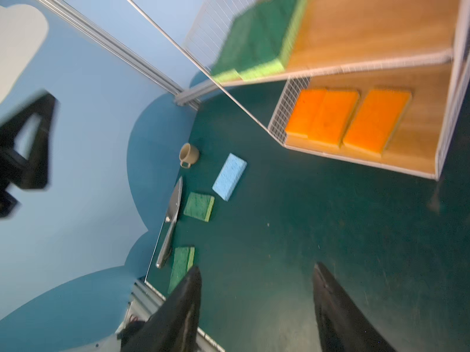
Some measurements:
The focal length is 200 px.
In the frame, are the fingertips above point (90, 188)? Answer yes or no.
no
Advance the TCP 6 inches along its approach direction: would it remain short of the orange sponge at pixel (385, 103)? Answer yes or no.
yes
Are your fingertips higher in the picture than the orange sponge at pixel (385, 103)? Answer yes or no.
no
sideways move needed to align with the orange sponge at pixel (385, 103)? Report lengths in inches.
9.7 inches right
